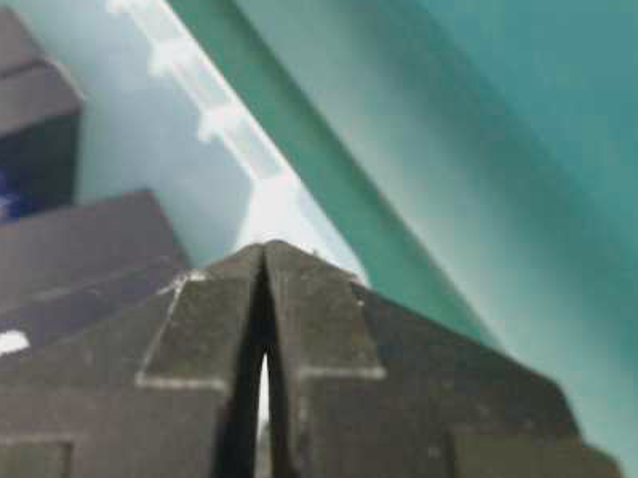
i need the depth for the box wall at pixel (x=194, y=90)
That's 30.6 cm.
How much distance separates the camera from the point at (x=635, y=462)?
That's 44.6 cm.
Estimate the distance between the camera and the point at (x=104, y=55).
34.3 cm.
